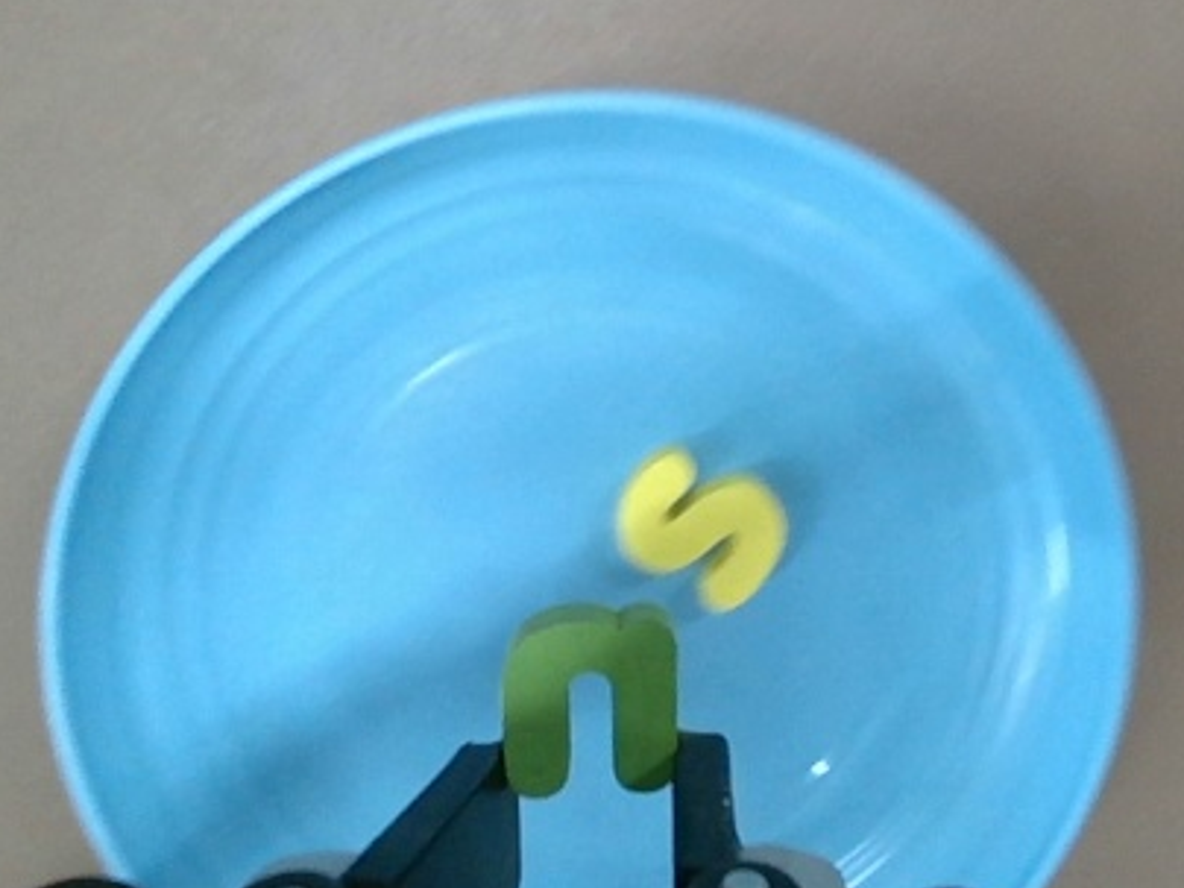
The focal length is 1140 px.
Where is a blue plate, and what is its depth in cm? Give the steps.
Pixel: (364, 438)
Edges: (57, 507), (1126, 507)
Span in the image = 1126 - 57 = 1069 px
True span ≈ 19.0 cm
Distance from the camera = focal length · true span / span in the image = 1140 · 19.0 / 1069 = 20.3 cm
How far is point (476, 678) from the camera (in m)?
0.22
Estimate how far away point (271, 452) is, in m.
0.21
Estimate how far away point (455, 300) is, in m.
0.21
